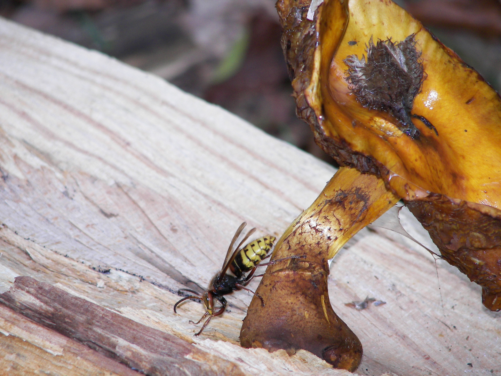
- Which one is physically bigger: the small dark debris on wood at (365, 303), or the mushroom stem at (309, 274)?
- The mushroom stem
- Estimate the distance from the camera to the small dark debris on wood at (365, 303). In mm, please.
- 178 mm
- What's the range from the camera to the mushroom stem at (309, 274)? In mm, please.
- 159 mm
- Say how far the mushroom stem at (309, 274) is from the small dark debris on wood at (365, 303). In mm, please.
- 27 mm
